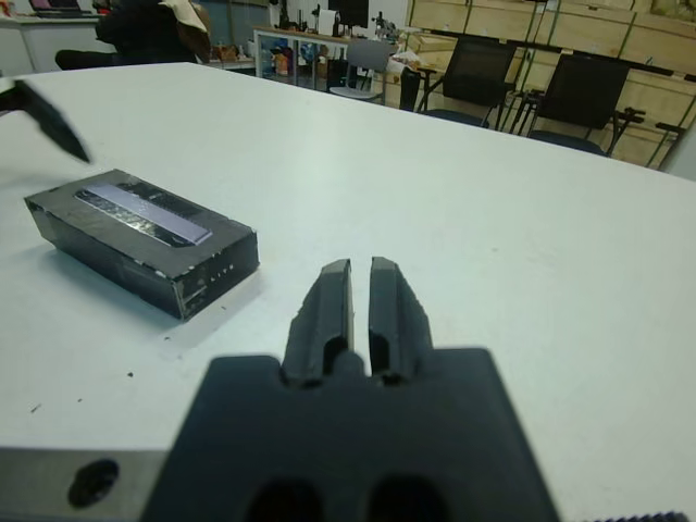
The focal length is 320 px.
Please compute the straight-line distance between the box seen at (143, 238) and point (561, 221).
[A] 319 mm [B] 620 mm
A
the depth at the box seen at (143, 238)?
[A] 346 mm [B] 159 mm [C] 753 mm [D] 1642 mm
B
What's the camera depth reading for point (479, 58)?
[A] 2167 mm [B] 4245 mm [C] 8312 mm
A
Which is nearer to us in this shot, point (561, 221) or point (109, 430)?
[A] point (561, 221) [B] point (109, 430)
B
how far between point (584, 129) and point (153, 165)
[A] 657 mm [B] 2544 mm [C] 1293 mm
B
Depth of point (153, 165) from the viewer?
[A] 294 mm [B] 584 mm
A
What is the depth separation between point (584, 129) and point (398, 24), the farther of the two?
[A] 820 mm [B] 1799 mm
A
